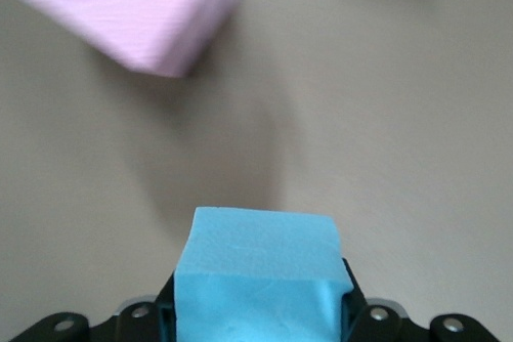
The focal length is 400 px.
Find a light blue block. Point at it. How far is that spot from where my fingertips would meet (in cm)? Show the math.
Where the fingertips would meet: at (265, 291), depth ≈ 16.4 cm
Light blue block: at (262, 281), depth ≈ 12.8 cm
Forward = object depth - fingertip depth = 12.8 - 16.4 = -3.6 cm
Right of the fingertips ≈ 0.2 cm
Down from the fingertips ≈ -1.7 cm
Total distance = √(forward² + right² + down²) = √((-3.6)² + 0.2² + (-1.7)²) = 4.0 cm
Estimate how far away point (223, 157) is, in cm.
23.0
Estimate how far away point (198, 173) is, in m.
0.230
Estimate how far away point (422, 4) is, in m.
0.226
